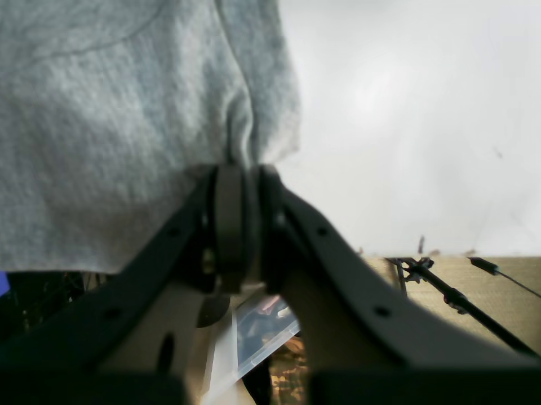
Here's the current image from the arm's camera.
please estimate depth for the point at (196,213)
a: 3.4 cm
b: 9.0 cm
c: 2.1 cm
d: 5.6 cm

b: 9.0 cm

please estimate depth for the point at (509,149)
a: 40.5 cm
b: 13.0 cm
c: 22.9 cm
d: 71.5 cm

b: 13.0 cm

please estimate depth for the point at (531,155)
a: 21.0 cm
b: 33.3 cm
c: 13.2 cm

c: 13.2 cm

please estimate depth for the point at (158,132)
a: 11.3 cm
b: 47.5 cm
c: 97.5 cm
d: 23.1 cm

a: 11.3 cm

